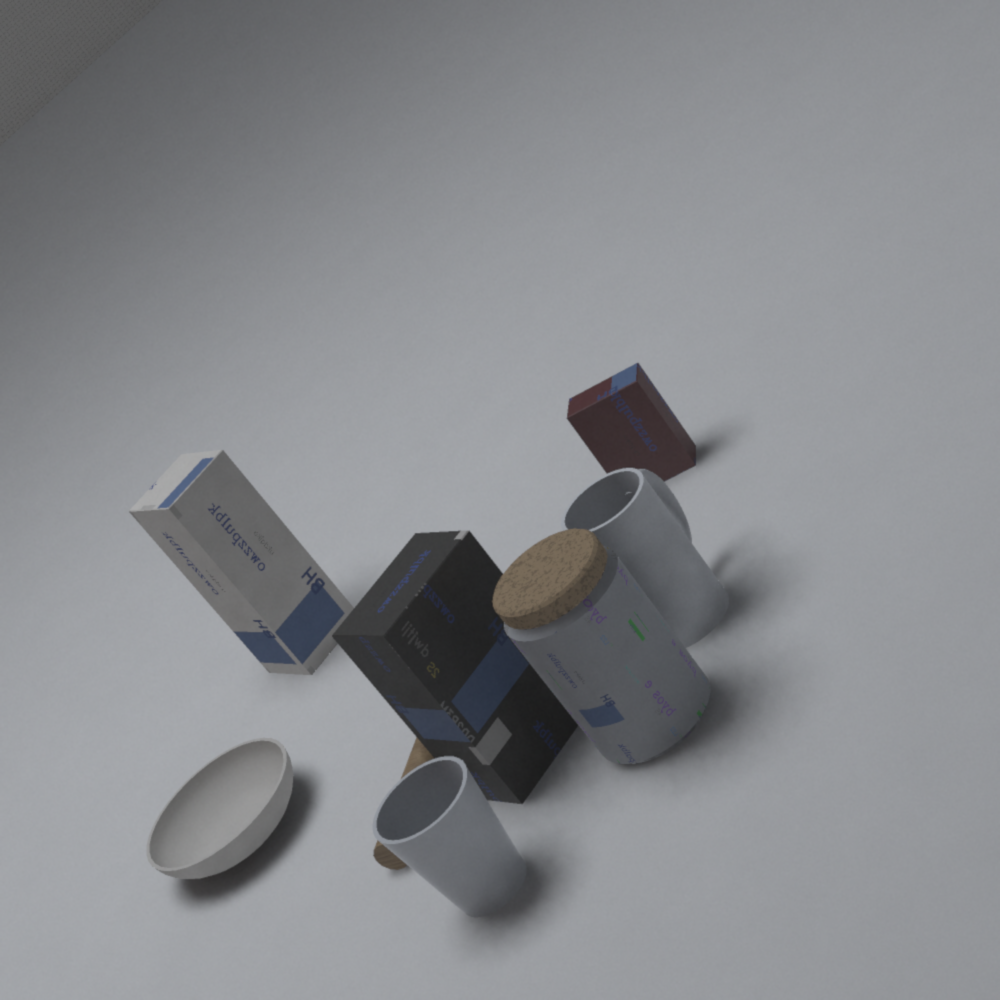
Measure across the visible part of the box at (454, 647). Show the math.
Real size ~ 17.1 cm
Opposite edges: (387, 567), (551, 762)
Size in pixels = sqrt((551 - 387)**2 + (762 - 567)**2) = 255 px
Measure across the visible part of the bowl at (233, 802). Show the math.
Real size ~ 13.0 cm
Opposite edges: (163, 873), (285, 751)
Size in pixels = sqrt((285 - 163)**2 + (873 - 751)**2) = 173 px
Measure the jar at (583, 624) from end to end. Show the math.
Real size ~ 15.6 cm
Opposite edges: (527, 549), (675, 746)
Size in pixels = sqrt((675 - 527)**2 + (746 - 549)**2) = 246 px
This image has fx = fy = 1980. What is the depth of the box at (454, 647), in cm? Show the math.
Distance from the camera = focal length * real size / size in pixels = 1980 * 17.1 / 255 = 132.8 cm
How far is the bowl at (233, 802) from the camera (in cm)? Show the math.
Distance from the camera = focal length * real size / size in pixels = 1980 * 13.0 / 173 = 148.8 cm
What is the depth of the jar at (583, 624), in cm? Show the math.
Distance from the camera = focal length * real size / size in pixels = 1980 * 15.6 / 246 = 125.6 cm
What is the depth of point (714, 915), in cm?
111.2
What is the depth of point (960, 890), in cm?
101.4
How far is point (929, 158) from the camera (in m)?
1.713
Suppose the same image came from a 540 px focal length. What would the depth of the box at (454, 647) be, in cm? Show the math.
Distance from the camera = focal length * real size / size in pixels = 540 * 17.1 / 255 = 36.2 cm
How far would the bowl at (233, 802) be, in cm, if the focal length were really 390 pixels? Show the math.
Distance from the camera = focal length * real size / size in pixels = 390 * 13.0 / 173 = 29.3 cm
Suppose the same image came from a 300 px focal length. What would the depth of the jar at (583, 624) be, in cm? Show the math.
Distance from the camera = focal length * real size / size in pixels = 300 * 15.6 / 246 = 19.0 cm
